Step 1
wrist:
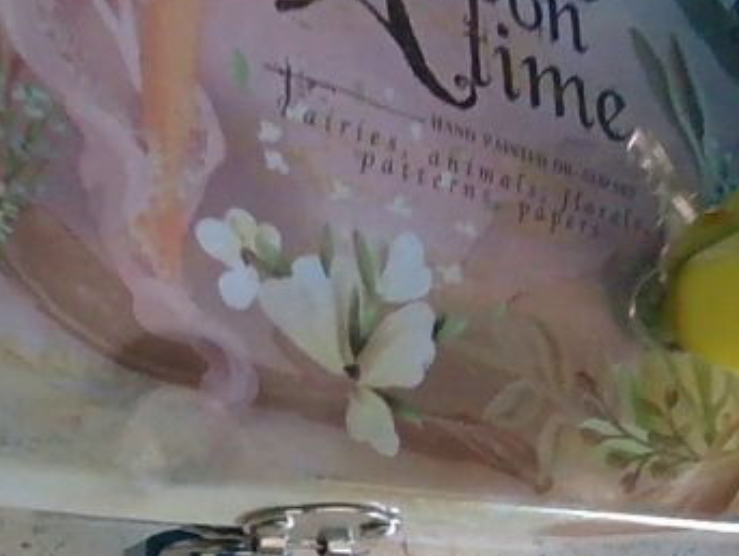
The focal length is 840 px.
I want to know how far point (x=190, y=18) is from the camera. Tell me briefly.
In camera coordinates, point (x=190, y=18) has a depth of 111 mm.
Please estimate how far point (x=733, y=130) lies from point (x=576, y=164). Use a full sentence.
Taking depth into account, point (x=733, y=130) and point (x=576, y=164) are 53 mm apart.
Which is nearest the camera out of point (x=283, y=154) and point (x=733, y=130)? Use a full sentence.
Of point (x=283, y=154) and point (x=733, y=130), the lower depth value goes to point (x=283, y=154).
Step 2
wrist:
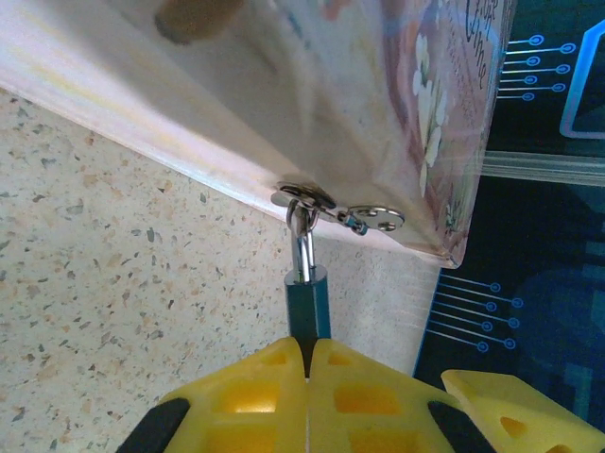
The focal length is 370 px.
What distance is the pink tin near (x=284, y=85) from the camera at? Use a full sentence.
Measured from the camera, the pink tin near (x=284, y=85) is 50 mm away.
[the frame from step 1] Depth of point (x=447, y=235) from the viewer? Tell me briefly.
The camera is separated from point (x=447, y=235) by 126 mm.
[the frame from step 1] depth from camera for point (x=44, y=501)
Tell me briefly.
The distance from the camera to point (x=44, y=501) is 92 mm.
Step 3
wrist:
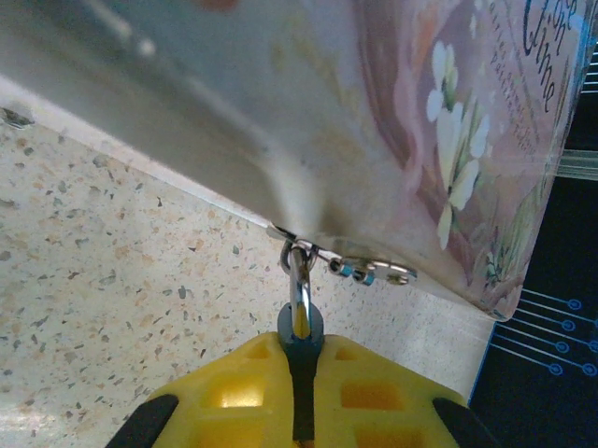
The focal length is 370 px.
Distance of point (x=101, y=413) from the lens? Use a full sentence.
From the viewpoint of this photo, point (x=101, y=413) is 116 mm away.
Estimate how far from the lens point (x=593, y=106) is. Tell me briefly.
The camera is separated from point (x=593, y=106) by 558 mm.
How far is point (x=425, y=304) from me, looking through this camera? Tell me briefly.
From the lens, point (x=425, y=304) is about 321 mm away.
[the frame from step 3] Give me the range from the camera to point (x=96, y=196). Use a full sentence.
From the look of it, point (x=96, y=196) is 102 mm from the camera.
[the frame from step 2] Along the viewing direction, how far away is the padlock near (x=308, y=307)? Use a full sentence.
Along the camera's viewing axis, the padlock near (x=308, y=307) is 90 mm out.
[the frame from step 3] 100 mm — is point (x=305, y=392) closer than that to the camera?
yes
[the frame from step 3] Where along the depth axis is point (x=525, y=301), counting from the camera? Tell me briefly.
Point (x=525, y=301) sits 633 mm from the camera.
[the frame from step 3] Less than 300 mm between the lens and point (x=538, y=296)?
no
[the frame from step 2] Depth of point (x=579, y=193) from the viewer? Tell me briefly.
Point (x=579, y=193) has a depth from the camera of 681 mm.
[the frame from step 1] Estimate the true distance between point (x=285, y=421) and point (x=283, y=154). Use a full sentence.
A string stretched from point (x=285, y=421) to point (x=283, y=154) would measure 36 mm.
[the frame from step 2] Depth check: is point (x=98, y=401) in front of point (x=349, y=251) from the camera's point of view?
yes
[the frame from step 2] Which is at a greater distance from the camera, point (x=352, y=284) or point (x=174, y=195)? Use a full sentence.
Depth comparison of point (x=352, y=284) and point (x=174, y=195): the farther is point (x=352, y=284).
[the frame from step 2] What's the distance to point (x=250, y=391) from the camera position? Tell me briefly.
Point (x=250, y=391) has a depth from the camera of 70 mm.
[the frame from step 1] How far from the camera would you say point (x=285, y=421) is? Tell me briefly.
Point (x=285, y=421) has a depth from the camera of 100 mm.
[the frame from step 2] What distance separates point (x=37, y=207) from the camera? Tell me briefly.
The distance between the lens and point (x=37, y=207) is 95 mm.
